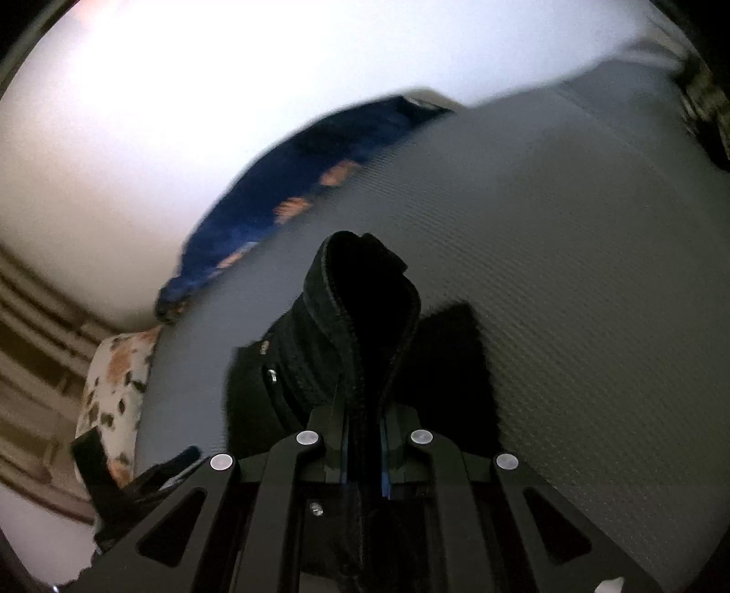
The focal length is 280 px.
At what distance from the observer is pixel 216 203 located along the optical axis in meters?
0.445

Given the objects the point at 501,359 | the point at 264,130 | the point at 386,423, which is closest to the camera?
the point at 386,423

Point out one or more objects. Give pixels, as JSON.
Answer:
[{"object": "pants", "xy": [361, 310]}]

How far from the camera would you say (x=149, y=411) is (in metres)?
0.537

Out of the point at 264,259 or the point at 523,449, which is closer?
the point at 523,449

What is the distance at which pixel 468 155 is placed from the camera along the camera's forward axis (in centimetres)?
26.9

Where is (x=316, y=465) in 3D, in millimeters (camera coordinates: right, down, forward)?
(-14, 46, 74)

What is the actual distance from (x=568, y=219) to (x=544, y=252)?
4.0cm

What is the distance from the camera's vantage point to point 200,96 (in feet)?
1.057

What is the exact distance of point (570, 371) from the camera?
0.131m

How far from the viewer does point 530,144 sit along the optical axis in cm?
22.2

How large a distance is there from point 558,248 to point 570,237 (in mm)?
15

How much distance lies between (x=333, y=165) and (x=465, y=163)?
0.664ft

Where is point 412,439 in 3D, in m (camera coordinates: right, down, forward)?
(0.015, 0.040, 0.081)

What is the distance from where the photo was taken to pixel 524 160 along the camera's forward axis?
8.62 inches

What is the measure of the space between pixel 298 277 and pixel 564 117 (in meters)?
0.395

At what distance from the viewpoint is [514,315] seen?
0.559 feet

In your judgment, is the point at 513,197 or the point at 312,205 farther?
the point at 312,205
